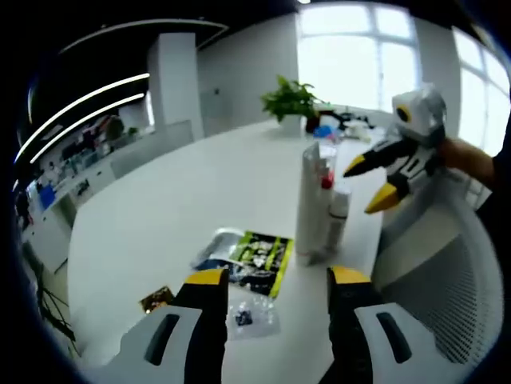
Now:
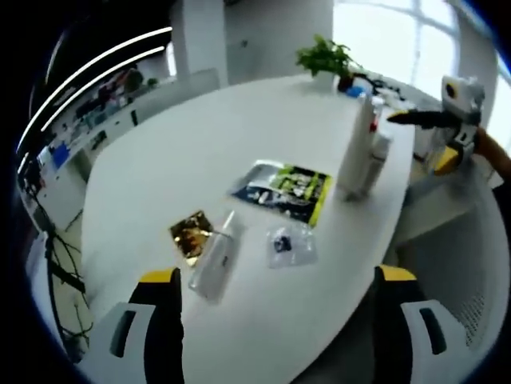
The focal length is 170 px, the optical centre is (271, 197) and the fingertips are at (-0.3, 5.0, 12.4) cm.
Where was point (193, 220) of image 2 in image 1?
[160, 294]
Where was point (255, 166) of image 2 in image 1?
[217, 236]
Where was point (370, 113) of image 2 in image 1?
[322, 167]
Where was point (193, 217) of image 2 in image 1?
[160, 291]
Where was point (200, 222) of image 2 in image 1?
[166, 296]
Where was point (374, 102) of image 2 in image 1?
[324, 155]
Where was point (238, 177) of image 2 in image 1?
[200, 248]
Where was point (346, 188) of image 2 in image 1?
[305, 253]
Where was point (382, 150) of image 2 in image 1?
[342, 206]
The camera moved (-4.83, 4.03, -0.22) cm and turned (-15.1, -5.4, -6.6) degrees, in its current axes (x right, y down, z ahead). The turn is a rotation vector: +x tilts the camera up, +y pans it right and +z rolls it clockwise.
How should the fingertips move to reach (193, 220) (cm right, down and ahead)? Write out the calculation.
Same point in image 1: (160, 294)
Lens distortion: too large to triangulate
Estimated depth ≈ 22.9 cm
Right of the camera ≈ -11.5 cm
Down from the camera ≈ 3.4 cm
From the fingertips = (right, down, depth) - fingertips = (-11.5, 3.4, 22.9) - (-0.3, 5.0, 12.4) = (-11.2, -1.6, 10.5) cm
Between the fingers? no
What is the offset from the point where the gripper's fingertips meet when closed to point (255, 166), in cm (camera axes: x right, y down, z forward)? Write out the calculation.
Same point in image 1: (217, 236)
Lens distortion: too large to triangulate
Estimated depth ≈ 33.5 cm
Right of the camera = (x - centre x) · depth / focal length = (255 - 271) · 33.5 / 170 = -3.2 cm
Down from the camera = (y - centre y) · depth / focal length = (166 - 197) · 33.5 / 170 = -6.1 cm
From the fingertips = (right, down, depth) - fingertips = (-3.2, -6.1, 33.5) - (-0.3, 5.0, 12.4) = (-2.9, -11.1, 21.1) cm
Between the fingers? no
